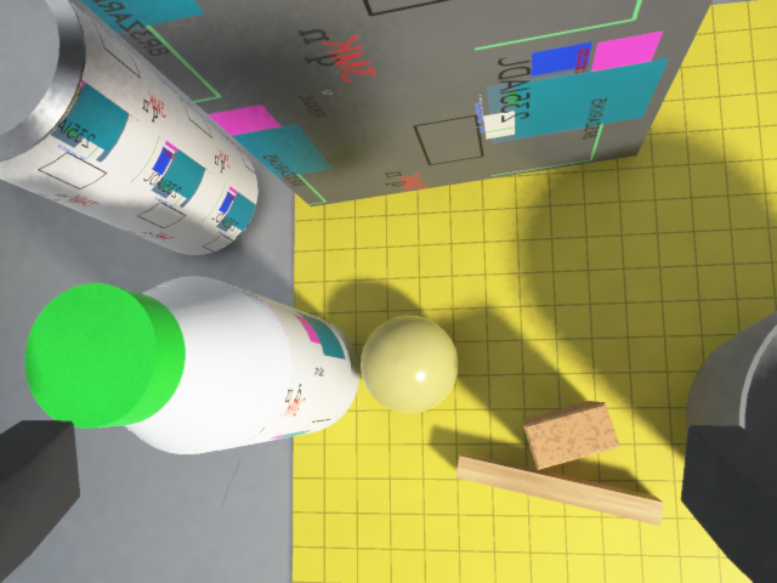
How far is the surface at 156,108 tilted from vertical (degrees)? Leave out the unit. 0
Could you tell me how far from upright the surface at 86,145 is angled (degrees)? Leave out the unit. 0
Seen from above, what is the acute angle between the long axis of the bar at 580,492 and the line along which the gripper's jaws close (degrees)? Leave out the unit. 11
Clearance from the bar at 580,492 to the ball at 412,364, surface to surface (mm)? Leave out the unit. 20
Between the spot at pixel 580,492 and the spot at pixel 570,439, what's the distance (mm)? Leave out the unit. 44
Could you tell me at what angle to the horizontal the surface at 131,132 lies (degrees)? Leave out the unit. 90
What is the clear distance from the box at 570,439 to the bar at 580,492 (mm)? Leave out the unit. 5
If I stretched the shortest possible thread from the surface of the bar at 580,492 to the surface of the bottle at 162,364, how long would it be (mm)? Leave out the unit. 48
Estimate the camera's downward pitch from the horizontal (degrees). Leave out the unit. 77
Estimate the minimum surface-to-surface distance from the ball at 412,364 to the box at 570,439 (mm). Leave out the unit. 28
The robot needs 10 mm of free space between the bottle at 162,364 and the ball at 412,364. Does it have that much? No
